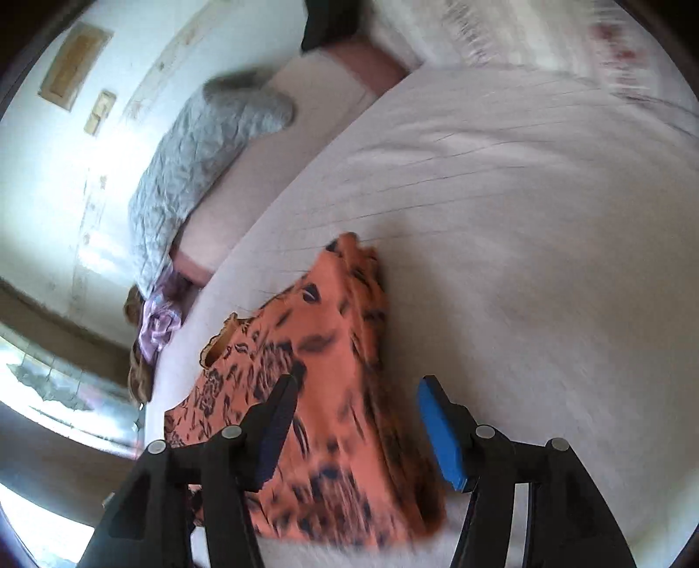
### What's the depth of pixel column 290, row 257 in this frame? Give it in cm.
37.3 centimeters

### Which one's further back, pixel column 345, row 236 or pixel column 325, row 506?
pixel column 345, row 236

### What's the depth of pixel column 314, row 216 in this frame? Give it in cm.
37.6 centimeters

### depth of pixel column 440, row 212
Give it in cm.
22.0 centimeters

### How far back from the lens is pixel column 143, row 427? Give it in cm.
95.4 centimeters

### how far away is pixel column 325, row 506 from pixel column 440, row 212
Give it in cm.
24.9 centimeters

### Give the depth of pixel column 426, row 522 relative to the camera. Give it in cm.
12.1 centimeters

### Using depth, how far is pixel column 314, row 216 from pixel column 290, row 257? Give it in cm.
6.9 centimeters

